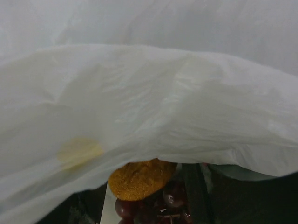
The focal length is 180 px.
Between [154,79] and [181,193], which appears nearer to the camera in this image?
[154,79]

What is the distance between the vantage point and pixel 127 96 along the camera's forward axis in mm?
100

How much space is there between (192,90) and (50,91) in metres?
0.080

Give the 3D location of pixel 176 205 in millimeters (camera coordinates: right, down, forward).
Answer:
(23, 74, 143)

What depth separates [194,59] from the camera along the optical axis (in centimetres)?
10.5

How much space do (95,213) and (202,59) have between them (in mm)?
102

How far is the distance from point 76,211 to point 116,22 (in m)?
0.130

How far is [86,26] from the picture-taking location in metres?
0.142

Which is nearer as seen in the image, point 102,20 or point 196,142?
point 196,142

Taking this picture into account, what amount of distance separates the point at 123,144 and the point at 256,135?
69 millimetres

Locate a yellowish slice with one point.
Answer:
(79, 151)

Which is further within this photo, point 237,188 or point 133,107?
point 133,107

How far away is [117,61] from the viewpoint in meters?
0.104

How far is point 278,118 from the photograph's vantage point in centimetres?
9.5

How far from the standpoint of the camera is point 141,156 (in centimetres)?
10.0

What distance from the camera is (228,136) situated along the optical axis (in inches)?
3.70

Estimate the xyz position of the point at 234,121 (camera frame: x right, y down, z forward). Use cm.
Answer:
(4.5, 0.4, 9.3)

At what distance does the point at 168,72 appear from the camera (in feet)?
0.335
